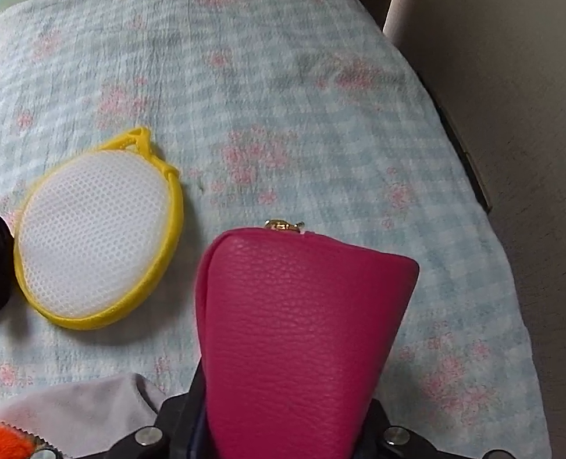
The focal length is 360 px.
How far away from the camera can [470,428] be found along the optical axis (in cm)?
15.0

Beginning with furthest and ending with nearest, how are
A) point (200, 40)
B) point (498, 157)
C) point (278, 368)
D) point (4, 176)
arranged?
point (498, 157) > point (200, 40) > point (4, 176) > point (278, 368)

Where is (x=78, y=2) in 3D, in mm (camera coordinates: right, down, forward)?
(-221, -267, 293)

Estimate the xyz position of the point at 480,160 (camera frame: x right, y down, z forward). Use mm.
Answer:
(258, -98, 414)

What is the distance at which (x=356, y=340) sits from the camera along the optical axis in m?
0.074

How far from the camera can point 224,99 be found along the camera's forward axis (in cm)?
23.1

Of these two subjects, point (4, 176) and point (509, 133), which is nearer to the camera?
point (4, 176)

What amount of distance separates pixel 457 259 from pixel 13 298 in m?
0.267

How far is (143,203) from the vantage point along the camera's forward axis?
177 millimetres

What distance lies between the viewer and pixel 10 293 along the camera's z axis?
173 mm

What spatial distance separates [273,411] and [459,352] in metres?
0.135

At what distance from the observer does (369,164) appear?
0.698 ft

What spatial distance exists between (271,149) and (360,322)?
15.7 centimetres

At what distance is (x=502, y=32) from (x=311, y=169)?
0.323 meters

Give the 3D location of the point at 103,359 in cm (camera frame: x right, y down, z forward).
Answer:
(-9.6, 6.7, 16.4)

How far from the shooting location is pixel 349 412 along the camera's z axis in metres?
0.070

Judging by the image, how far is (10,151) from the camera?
21.8cm

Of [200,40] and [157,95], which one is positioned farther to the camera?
[200,40]

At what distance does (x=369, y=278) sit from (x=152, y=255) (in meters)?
0.119

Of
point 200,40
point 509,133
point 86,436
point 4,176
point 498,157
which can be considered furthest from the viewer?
point 498,157

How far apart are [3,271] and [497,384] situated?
28.5 centimetres

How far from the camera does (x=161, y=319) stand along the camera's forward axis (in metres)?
0.173

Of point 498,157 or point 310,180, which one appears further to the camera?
point 498,157
